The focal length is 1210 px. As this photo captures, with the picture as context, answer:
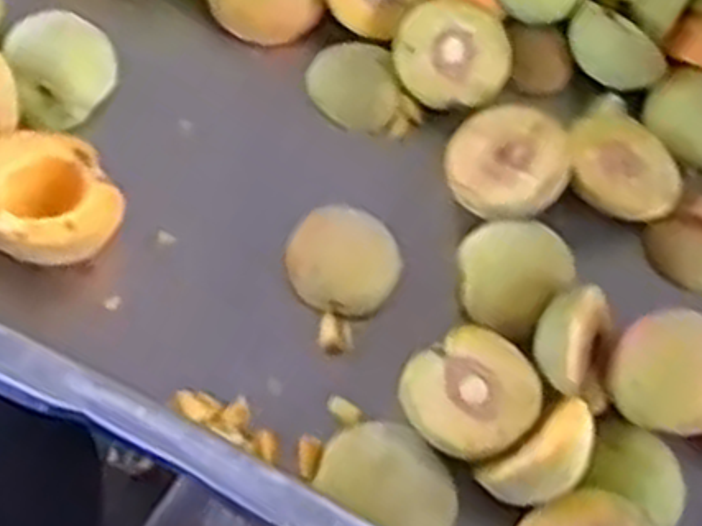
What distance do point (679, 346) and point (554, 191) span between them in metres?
0.099

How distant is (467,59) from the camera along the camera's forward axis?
631 mm

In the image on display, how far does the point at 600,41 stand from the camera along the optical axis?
648 millimetres

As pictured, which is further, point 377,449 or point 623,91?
point 623,91

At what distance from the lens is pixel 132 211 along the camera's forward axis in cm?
59.9

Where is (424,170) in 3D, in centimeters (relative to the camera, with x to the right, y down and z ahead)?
(3.8, -4.7, 61.8)

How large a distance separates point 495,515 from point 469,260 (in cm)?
12.7

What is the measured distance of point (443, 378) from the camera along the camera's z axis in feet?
1.781

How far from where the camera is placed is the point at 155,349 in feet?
1.893

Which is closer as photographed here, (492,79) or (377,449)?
(377,449)

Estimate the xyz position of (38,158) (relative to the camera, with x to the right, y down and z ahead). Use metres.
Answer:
(-0.145, -0.049, 0.567)

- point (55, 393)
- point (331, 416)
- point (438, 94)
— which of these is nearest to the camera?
point (55, 393)

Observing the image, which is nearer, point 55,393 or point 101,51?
point 55,393

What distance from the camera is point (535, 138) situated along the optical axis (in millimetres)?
606

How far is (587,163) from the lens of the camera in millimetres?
604

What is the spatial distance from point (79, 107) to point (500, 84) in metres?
0.216

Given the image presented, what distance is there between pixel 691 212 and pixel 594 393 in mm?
121

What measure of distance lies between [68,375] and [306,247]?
14.0cm

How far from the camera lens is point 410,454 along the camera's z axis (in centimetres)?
52.3

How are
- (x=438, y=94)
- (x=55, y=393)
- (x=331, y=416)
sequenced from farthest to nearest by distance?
(x=438, y=94) → (x=331, y=416) → (x=55, y=393)

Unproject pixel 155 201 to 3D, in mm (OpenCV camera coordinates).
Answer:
(-97, -31, 601)

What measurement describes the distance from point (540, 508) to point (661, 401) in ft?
0.232

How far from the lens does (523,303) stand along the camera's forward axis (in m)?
0.572
